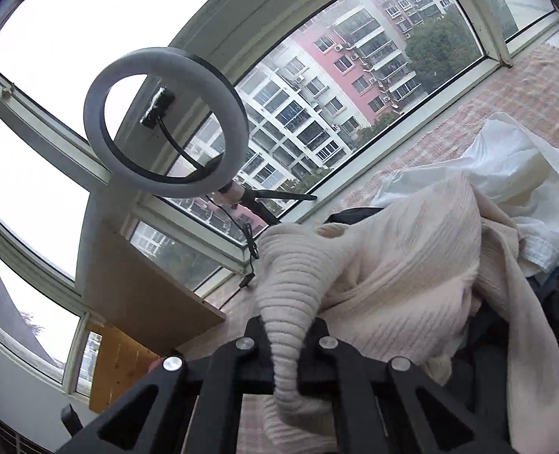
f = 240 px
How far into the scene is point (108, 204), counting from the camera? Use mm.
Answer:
451 mm, roughly.
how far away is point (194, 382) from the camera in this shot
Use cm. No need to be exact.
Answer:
Estimated at 6 cm.
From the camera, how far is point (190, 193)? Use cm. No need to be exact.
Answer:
Estimated at 36 cm.
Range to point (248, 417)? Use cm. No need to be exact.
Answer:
34 cm, roughly.
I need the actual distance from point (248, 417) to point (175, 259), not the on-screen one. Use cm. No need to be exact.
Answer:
Looks like 50 cm.
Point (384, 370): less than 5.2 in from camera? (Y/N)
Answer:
Y
